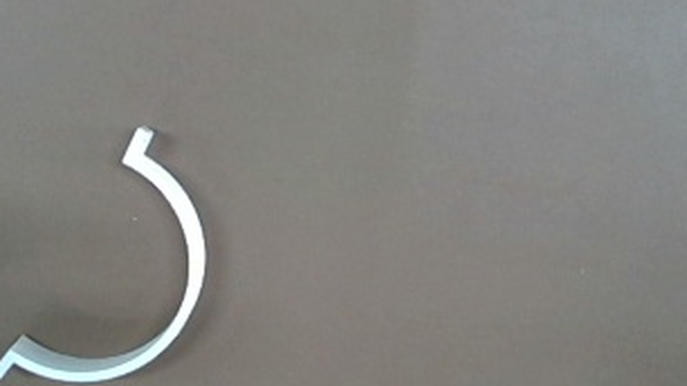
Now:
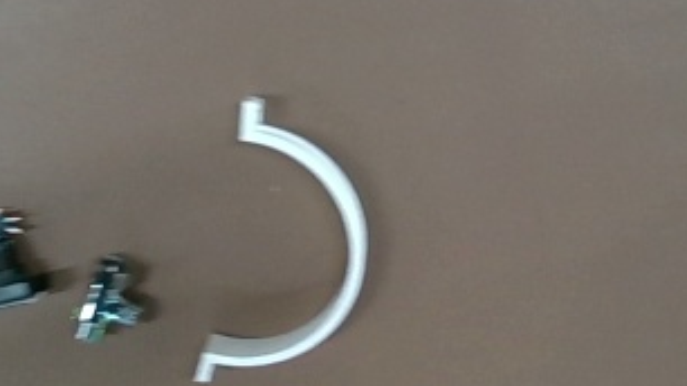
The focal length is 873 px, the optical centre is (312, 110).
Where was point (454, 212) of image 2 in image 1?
[288, 295]
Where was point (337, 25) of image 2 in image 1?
[245, 92]
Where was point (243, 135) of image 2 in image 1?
[125, 159]
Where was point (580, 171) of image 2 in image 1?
[410, 296]
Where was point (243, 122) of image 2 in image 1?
[129, 147]
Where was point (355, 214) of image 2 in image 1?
[199, 266]
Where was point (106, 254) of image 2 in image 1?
out of view
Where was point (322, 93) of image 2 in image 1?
[209, 146]
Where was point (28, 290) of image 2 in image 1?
out of view
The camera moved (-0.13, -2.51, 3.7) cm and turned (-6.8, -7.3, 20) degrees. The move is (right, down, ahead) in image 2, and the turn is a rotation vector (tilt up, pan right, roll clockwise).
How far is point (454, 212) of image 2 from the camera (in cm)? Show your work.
In image 1: (288, 295)
Lens distortion: small
Corrected for the turn = (288, 295) rotated by (6.8, 7.3, -20) degrees = (443, 170)
Parallax in y = 170 − 212 = -42 px
Pixels from centre = 170 − 110 = 60 px
Depth = (focal length × move down − pixels from centre × move ahead) ÷ parallax = (873 × (-2.51) − 60 × 3.7) ÷ (-42) = (-2191.23 − 222) ÷ (-42) = -2413.23 ÷ (-42) = 57.5 cm
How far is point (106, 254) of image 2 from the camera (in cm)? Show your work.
In image 1: out of view, so can't triangulate
Depth by eye ≈ 59.6 cm
